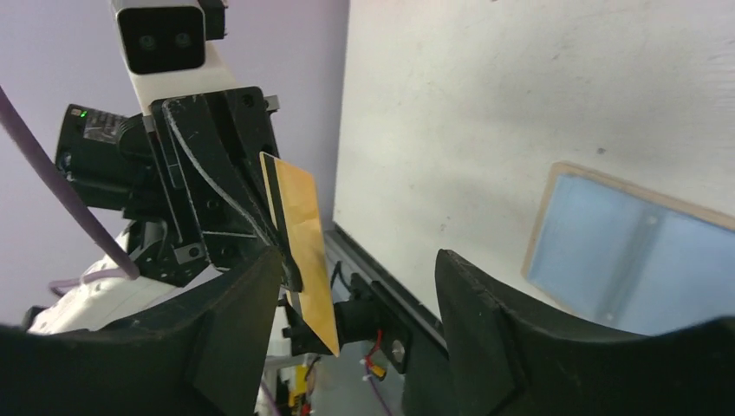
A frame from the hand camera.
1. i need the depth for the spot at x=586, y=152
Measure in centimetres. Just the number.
27.4
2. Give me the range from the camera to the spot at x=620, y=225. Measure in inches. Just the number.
9.8
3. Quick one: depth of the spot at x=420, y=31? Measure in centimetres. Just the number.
46.9
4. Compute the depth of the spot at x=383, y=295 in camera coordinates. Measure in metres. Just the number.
0.559
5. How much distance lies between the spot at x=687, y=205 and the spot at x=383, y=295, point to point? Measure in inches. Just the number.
15.8
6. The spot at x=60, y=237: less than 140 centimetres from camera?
Yes.
